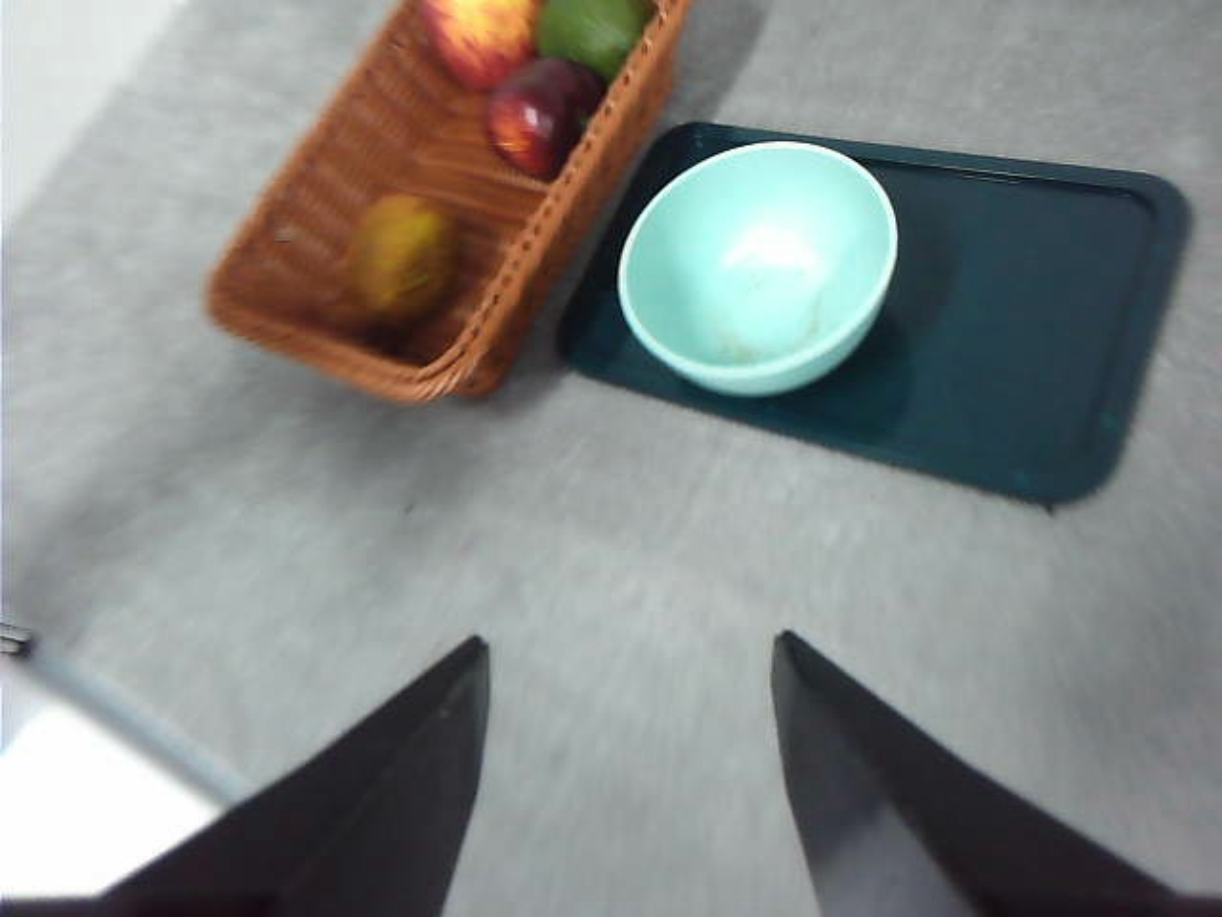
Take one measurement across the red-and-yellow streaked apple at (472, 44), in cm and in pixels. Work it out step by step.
Real size ≈ 6.0 cm
Edge pixels: (434, 44), (533, 44)
Size in the image = 533 - 434 = 99 px
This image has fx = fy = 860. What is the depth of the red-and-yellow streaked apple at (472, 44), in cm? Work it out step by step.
Distance = focal length * real size / size in the image = 860 * 6.0 / 99 = 52.1 cm
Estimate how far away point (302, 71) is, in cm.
63.5
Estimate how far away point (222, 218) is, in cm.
59.4
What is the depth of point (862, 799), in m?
0.086
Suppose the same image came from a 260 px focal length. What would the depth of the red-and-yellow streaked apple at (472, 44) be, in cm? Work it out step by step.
Distance = focal length * real size / size in the image = 260 * 6.0 / 99 = 15.8 cm
